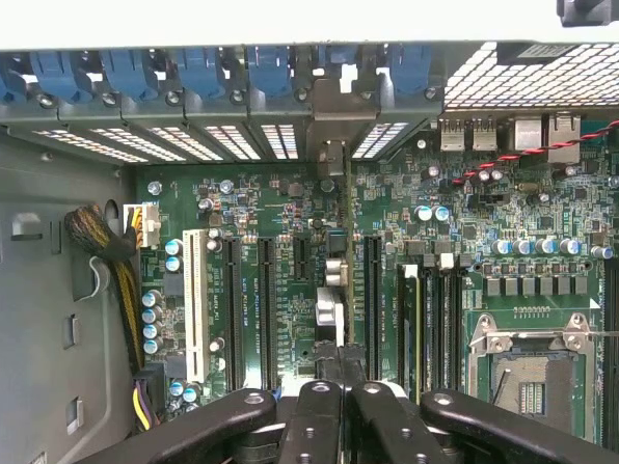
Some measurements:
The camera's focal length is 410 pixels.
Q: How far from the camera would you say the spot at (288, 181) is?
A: About 23.8 cm.
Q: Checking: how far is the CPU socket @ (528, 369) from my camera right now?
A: About 23.9 cm.
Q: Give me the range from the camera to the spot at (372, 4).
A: About 8.8 cm.
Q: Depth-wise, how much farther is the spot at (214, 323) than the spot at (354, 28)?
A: About 15.1 cm.
